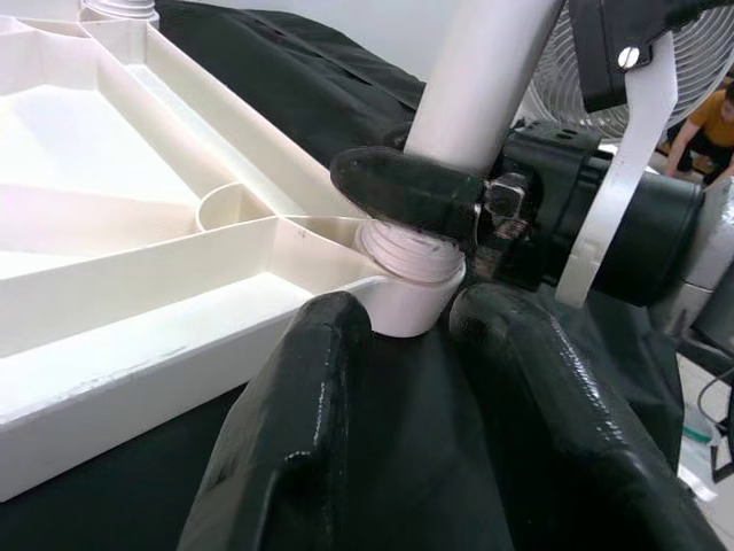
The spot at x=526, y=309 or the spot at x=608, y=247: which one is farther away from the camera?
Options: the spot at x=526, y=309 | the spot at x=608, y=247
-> the spot at x=608, y=247
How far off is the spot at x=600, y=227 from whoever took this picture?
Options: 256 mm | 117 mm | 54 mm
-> 117 mm
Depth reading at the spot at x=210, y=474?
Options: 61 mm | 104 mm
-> 61 mm
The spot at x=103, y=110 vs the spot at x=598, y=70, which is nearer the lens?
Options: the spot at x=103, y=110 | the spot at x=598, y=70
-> the spot at x=598, y=70
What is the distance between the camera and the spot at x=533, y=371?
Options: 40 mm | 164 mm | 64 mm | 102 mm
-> 64 mm
